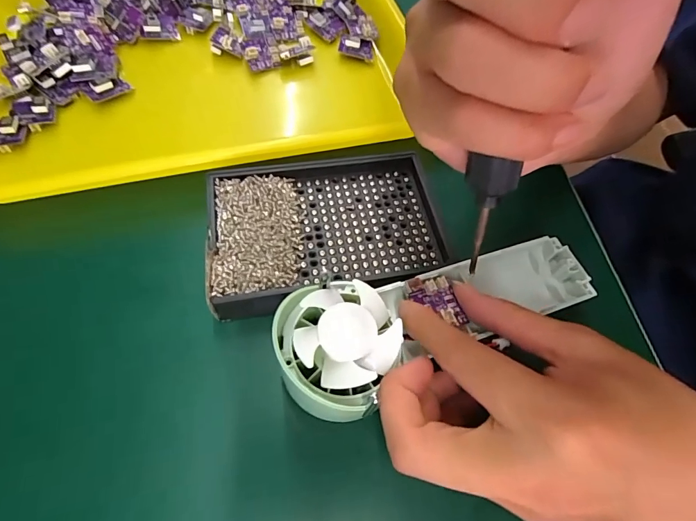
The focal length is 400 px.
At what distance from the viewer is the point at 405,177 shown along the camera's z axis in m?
0.269

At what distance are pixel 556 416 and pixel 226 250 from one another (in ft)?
0.571

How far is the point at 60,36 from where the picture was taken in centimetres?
31.1

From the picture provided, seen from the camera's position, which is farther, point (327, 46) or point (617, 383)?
point (327, 46)

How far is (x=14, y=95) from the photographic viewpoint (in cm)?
28.3

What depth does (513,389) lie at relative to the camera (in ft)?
0.480

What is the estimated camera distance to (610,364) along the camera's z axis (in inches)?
6.41

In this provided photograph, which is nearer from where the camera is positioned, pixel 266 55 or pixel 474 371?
pixel 474 371

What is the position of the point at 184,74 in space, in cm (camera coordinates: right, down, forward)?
(-13.1, -15.0, 32.6)

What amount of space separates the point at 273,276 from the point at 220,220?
47 millimetres

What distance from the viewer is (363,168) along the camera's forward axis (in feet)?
0.882

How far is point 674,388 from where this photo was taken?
0.160 meters

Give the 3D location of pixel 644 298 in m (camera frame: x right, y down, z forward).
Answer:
(0.237, 0.030, 0.318)

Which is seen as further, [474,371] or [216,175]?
[216,175]

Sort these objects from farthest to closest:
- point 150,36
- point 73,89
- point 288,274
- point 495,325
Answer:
point 150,36
point 73,89
point 288,274
point 495,325

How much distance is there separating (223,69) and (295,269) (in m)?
0.203

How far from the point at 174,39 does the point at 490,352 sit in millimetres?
345

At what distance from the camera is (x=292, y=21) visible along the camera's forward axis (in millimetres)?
345

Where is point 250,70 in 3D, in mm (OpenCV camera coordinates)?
(-78, -153, 325)

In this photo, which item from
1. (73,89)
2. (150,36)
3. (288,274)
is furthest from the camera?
(150,36)

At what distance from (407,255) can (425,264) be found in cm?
1.1

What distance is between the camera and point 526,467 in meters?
0.140

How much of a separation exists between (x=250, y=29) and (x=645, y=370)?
358mm
